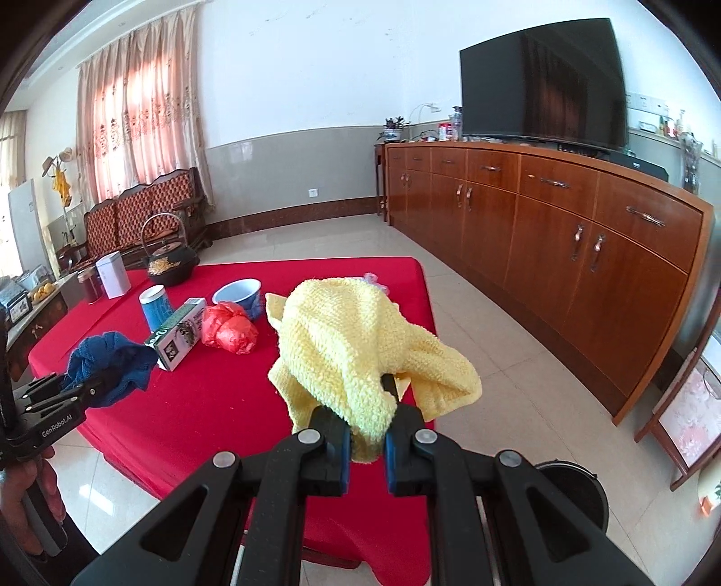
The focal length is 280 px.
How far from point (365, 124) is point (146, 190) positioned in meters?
2.366

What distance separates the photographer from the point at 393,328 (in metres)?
0.115

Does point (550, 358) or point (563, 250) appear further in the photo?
point (550, 358)

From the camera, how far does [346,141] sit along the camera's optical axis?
243.4 cm

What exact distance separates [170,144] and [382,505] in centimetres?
320.0

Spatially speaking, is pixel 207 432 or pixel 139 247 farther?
pixel 139 247

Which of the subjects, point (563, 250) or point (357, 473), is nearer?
point (357, 473)

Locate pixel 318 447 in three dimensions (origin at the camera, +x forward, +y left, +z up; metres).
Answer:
(0.074, 0.013, -0.040)

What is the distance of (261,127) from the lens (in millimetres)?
2148

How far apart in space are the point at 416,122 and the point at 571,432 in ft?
8.941

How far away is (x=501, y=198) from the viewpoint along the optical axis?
3.433 feet

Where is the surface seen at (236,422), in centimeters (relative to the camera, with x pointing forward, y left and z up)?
(26.9, 14.3, -12.5)

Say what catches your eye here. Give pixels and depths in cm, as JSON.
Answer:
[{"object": "yellow cloth", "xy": [355, 342], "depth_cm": 10.3}]

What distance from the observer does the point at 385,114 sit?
236.5 cm

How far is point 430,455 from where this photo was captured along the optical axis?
0.070 metres

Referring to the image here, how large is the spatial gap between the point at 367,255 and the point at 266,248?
924 millimetres

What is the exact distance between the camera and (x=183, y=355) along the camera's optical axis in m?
0.365

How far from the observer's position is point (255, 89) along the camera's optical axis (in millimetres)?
1916
